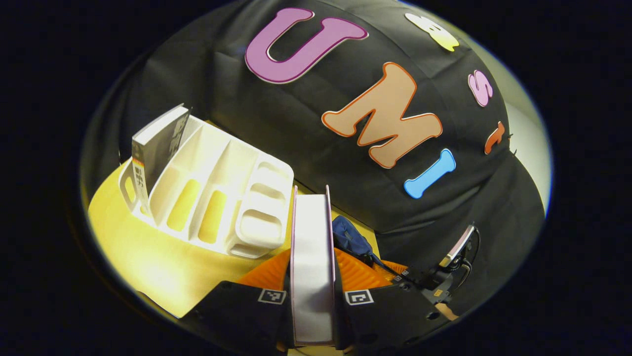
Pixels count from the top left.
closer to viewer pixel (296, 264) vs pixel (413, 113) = Pixel (296, 264)
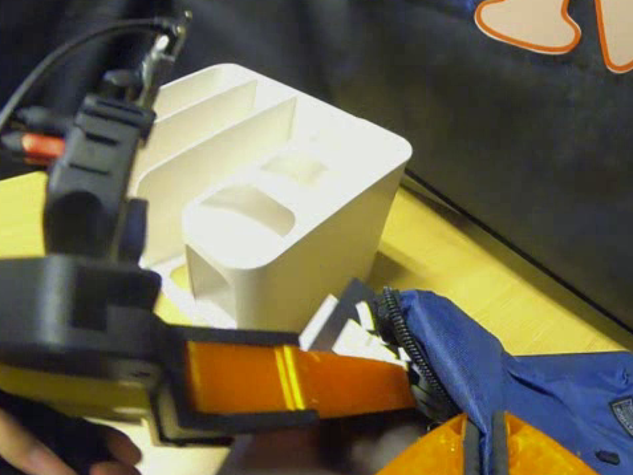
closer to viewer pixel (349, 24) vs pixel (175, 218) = Pixel (175, 218)
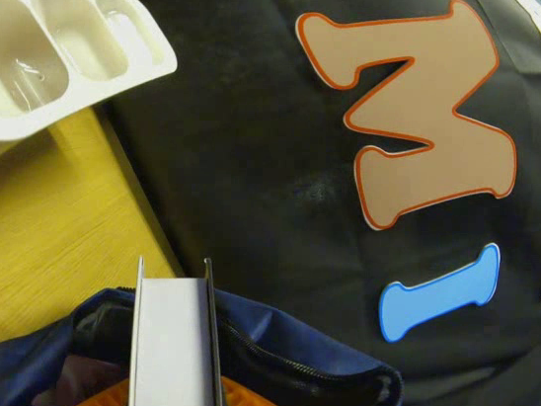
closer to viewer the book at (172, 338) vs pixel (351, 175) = The book at (172, 338)
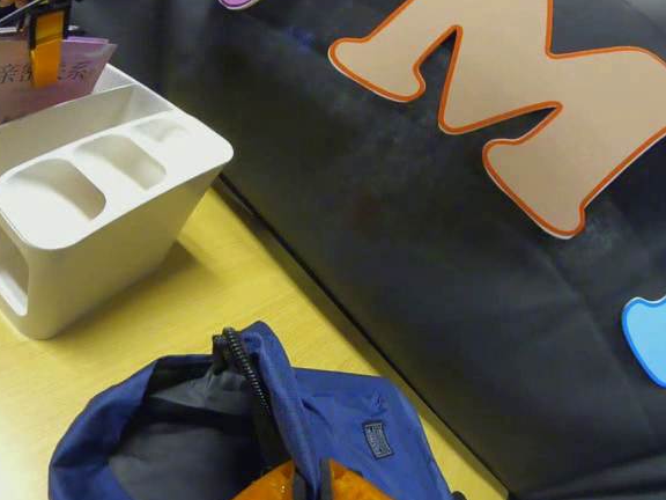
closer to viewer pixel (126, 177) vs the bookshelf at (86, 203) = The bookshelf at (86, 203)
